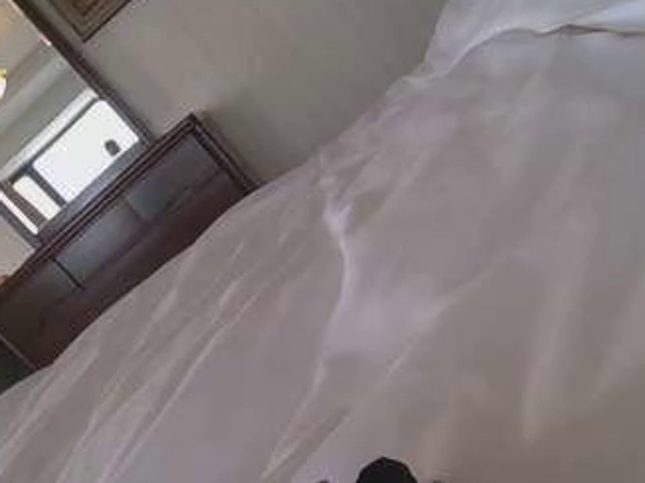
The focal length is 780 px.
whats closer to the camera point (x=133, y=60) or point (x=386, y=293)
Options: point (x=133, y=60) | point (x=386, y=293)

point (x=386, y=293)

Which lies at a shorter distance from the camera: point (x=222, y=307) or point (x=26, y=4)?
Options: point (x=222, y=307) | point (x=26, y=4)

point (x=222, y=307)

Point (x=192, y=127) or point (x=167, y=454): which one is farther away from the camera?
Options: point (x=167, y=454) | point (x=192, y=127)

point (x=192, y=127)

